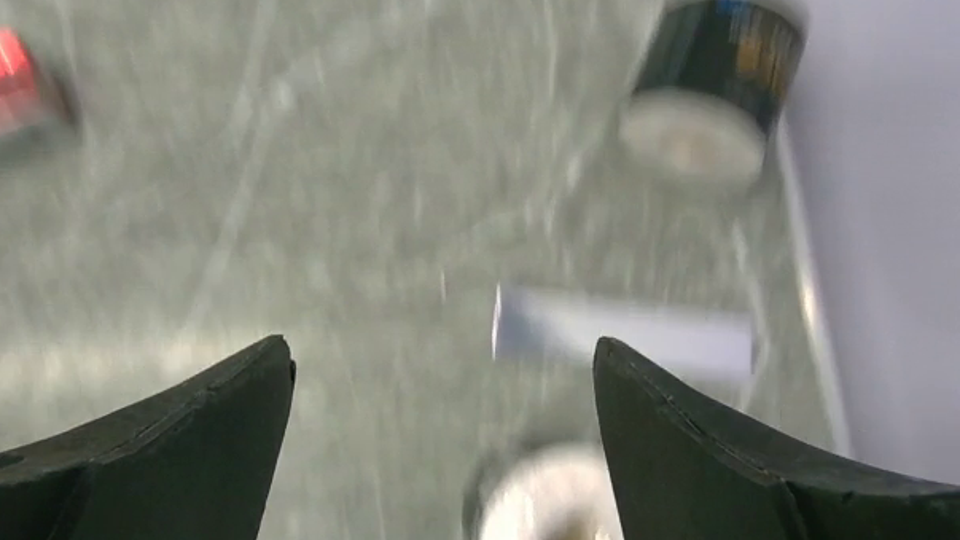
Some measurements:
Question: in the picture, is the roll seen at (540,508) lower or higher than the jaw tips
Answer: In the picture, the roll seen at (540,508) appears lower than the jaw tips.

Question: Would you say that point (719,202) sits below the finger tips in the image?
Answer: No.

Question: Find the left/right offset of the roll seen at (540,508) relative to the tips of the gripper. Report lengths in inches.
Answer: 1.7 inches to the right, roughly.

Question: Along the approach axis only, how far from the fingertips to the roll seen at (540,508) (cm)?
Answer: 3.0 centimeters ahead.

